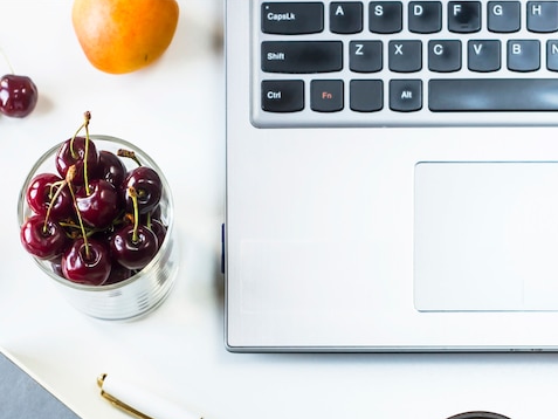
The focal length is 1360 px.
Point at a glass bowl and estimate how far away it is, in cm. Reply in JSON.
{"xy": [142, 280], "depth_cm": 63.3}
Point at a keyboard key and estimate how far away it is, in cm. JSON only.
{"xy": [527, 94], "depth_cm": 64.2}
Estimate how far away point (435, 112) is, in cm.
64.3
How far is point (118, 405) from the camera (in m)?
0.677
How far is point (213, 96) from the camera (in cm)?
68.6
